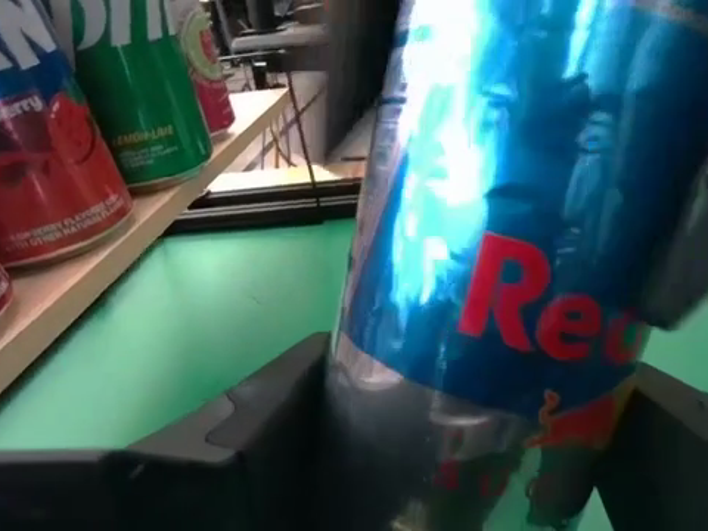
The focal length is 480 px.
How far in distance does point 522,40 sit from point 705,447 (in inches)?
2.19

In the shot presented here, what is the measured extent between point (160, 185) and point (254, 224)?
0.953 feet

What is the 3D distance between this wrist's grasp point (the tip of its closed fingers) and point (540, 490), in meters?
0.04

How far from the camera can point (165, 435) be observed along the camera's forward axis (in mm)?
64

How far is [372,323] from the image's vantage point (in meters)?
0.07

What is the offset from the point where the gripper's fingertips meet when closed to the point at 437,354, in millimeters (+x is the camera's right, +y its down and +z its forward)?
(-10, -8, -45)

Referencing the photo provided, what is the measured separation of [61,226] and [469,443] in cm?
20.1

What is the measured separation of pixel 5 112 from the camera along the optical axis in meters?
0.18

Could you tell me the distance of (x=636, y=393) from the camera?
7.1 cm

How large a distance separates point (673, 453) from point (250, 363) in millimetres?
332

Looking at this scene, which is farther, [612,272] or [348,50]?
[348,50]

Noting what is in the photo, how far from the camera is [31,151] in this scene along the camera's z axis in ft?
0.64

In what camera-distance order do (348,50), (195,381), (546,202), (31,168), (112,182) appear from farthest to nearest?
(195,381), (112,182), (31,168), (348,50), (546,202)

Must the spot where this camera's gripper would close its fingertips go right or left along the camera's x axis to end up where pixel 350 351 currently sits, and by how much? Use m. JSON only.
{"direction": "left", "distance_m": 0.022}

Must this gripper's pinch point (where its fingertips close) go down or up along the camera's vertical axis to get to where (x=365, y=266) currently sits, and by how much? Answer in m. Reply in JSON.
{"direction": "up", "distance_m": 0.020}

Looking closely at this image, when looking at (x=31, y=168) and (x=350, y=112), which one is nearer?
(x=350, y=112)

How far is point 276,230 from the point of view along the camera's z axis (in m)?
0.54

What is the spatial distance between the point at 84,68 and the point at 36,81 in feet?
0.15

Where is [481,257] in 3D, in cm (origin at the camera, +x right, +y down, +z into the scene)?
(1.6, -0.1, 5.9)

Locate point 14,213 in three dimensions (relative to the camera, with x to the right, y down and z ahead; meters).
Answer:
(-0.128, -0.020, 0.194)

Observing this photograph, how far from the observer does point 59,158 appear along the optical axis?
203 millimetres

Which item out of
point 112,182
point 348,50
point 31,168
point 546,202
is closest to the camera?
point 546,202

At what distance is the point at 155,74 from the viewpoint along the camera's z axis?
252 millimetres

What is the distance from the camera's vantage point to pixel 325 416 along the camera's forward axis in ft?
0.26

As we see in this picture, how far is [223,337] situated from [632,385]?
0.36 m

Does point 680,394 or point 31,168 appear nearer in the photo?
point 680,394

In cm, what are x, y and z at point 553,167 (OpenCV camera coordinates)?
(2.4, -1.2, 5.6)
